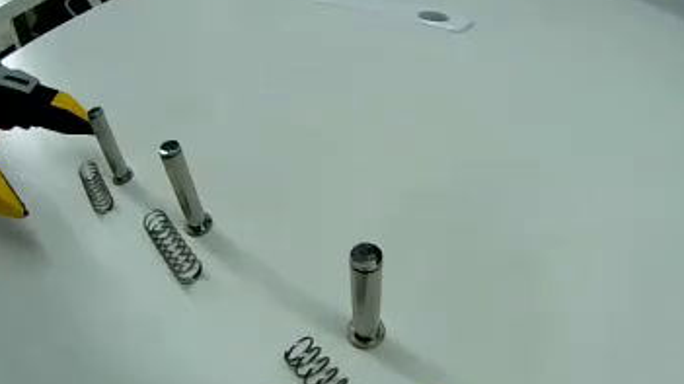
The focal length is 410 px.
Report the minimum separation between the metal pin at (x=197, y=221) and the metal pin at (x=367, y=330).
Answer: 10.3 cm
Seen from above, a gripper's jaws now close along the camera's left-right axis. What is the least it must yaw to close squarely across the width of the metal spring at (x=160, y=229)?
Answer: 41 deg
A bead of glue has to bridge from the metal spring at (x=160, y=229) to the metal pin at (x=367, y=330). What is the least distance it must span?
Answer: 8.1 cm
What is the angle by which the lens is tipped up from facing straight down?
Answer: 47 deg
